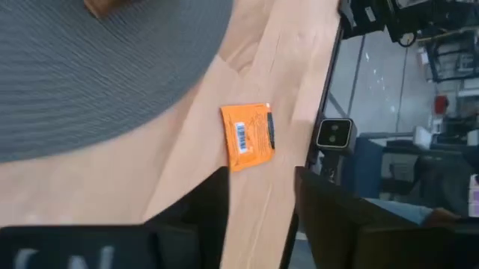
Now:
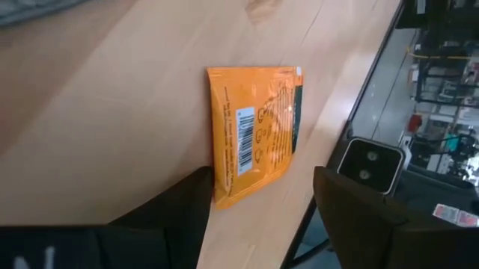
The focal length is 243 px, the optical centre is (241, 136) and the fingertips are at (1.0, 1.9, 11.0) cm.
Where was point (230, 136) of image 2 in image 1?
[233, 135]
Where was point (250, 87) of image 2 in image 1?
[240, 113]
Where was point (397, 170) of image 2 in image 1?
[350, 130]
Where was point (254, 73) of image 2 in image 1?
[241, 108]
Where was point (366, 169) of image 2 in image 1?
[332, 135]
